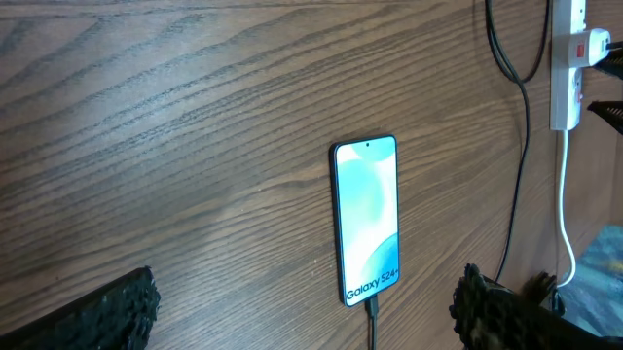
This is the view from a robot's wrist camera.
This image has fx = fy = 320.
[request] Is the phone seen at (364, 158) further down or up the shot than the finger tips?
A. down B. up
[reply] B. up
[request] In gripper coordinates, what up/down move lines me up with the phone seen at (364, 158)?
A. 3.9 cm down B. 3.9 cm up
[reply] A. 3.9 cm down
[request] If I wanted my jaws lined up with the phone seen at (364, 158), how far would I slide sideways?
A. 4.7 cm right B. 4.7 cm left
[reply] A. 4.7 cm right
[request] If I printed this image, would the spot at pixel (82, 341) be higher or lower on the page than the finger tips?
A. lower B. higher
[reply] A. lower
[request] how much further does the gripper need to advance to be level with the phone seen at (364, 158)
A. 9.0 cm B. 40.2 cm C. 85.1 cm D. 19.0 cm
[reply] D. 19.0 cm
